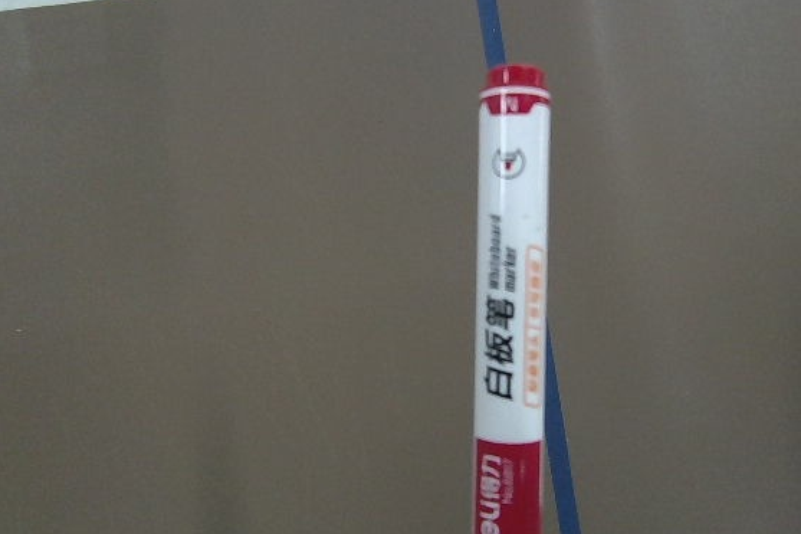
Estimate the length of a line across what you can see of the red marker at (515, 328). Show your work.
Actual size ≈ 1.2 cm
Opposite edges: (477, 328), (544, 329)
Size in pixels = √((544 − 477)² + (329 − 328)²) = 67 px
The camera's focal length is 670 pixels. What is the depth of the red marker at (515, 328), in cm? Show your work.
Distance = focal length × actual size ÷ size in pixels = 670 × 1.2 ÷ 67 = 12.0 cm
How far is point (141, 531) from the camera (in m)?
0.315
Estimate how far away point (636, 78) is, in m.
0.330
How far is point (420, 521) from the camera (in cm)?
32.4
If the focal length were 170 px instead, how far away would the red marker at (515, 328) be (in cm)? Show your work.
Distance = focal length × actual size ÷ size in pixels = 170 × 1.2 ÷ 67 = 3.0 cm
